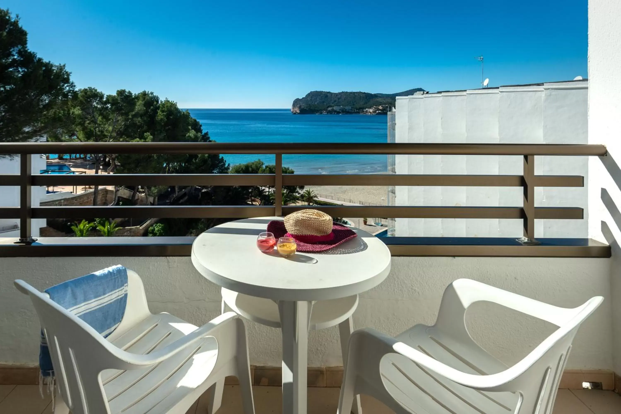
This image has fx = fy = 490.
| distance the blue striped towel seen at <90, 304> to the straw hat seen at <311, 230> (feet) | 3 |
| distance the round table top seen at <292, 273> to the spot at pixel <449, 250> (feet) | 4 |
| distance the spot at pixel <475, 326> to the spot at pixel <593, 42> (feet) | 5 |
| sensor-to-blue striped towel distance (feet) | 6 |
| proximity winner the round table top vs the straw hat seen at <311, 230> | round table top |
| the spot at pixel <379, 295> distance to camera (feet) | 8 |
